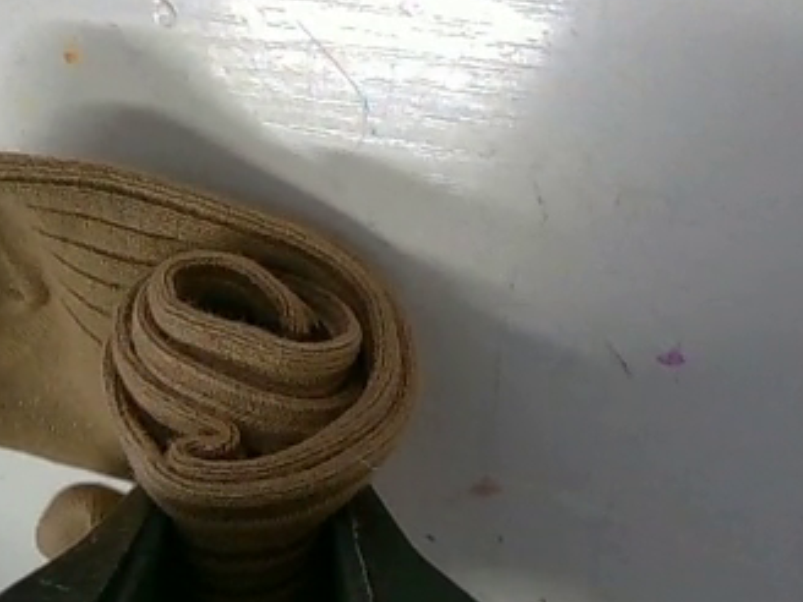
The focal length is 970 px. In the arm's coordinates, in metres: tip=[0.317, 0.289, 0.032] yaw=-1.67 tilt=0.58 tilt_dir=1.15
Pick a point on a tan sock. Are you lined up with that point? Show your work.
Tan sock: pixel (74, 312)
Where the gripper would land: (328, 408)
Offset right in the picture ≈ -0.036 m
Offset up in the picture ≈ 0.018 m
Picture right, in the arm's axes = (cos(yaw), sin(yaw)) = (cos(-1.67), sin(-1.67)) = (-0.099, -0.995)
Picture up, in the arm's axes = (-sin(yaw), cos(yaw)) = (0.995, -0.099)
Move = offset right × picture right + offset up × picture up = -0.036 × (-0.099, -0.995) + 0.018 × (0.995, -0.099) = (0.021, 0.034) m
Target = tip + move = (0.317, 0.289) + (0.021, 0.034) = (0.338, 0.323) m
Distance to move = √(0.021² + 0.034²) = 0.040 m
Lined up (within 0.02 m)? 0.040 ≥ 0.02, so no
